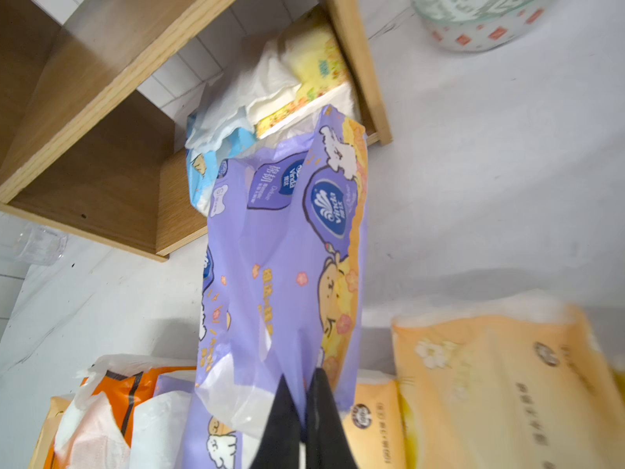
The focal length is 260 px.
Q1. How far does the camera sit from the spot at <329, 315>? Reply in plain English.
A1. The distance between the lens and the spot at <329, 315> is 9.6 centimeters.

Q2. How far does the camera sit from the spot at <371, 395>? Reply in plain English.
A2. The distance between the lens and the spot at <371, 395> is 15.0 centimeters.

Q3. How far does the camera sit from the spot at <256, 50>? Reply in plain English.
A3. The distance between the lens and the spot at <256, 50> is 25.2 centimeters.

